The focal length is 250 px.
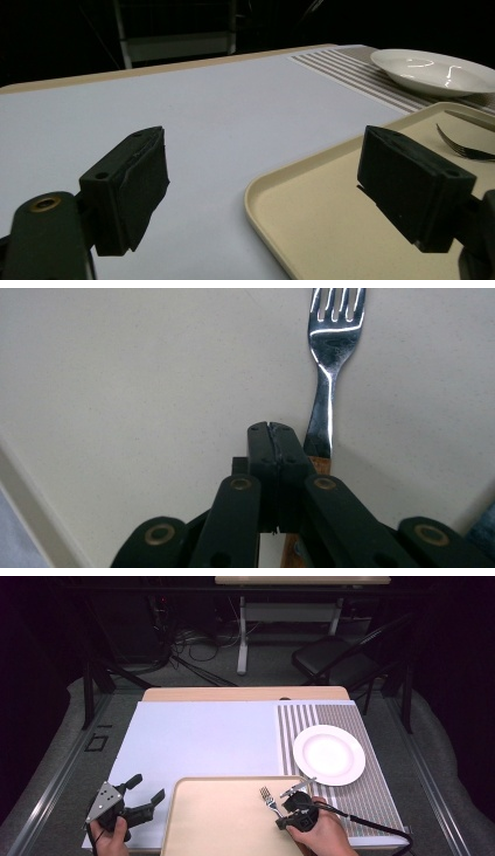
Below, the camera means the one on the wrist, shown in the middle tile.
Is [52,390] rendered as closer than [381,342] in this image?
No

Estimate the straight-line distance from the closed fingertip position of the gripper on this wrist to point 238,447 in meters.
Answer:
0.019

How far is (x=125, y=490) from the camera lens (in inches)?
5.66

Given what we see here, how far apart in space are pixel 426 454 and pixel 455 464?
10mm

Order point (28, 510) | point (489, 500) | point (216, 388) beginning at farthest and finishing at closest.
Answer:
1. point (28, 510)
2. point (216, 388)
3. point (489, 500)

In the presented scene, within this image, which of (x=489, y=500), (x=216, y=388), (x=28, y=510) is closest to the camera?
(x=489, y=500)

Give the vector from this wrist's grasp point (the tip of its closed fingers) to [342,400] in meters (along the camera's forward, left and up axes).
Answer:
(0.002, -0.035, 0.021)

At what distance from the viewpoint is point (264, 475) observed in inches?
3.04

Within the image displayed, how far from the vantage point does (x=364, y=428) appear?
0.111 m

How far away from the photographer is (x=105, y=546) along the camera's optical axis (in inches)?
5.67

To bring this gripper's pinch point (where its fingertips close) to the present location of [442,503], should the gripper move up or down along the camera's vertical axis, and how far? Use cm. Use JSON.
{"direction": "down", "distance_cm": 2.1}

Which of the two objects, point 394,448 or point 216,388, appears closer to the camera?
point 394,448

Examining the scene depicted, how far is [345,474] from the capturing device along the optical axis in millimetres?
111

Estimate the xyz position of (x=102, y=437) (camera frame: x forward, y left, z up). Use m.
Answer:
(0.152, 0.087, -0.006)

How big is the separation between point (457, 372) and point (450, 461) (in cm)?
3.6

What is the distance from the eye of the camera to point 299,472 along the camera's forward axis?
0.076 m

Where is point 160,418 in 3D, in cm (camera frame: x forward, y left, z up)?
(14.2, 4.8, 0.6)

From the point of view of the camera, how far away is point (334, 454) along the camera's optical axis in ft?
0.372

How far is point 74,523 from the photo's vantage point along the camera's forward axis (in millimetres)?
152

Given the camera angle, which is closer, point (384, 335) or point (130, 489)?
point (384, 335)

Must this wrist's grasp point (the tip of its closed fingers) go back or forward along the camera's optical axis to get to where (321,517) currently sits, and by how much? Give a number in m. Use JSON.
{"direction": "back", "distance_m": 0.051}

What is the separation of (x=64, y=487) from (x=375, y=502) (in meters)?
0.175

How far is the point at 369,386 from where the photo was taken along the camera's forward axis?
11.2 cm

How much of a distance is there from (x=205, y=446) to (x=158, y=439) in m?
0.029

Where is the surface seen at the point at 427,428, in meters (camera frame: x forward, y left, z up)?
(0.104, -0.075, 0.000)

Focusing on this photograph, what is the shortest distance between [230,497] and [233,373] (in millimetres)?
80
